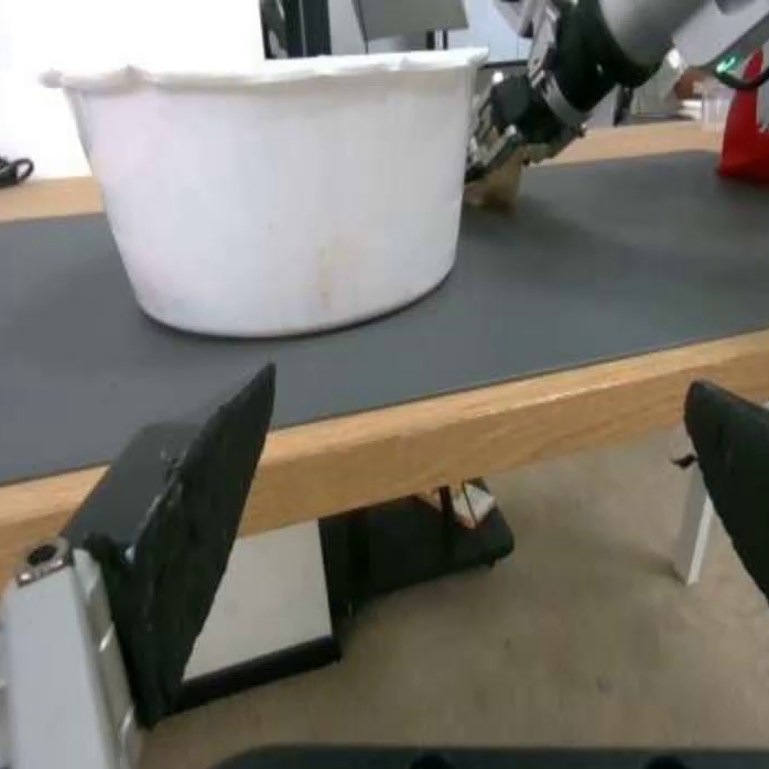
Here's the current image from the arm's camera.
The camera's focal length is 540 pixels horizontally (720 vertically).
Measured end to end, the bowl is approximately 18 centimeters.
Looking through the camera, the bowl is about 23 centimeters away.
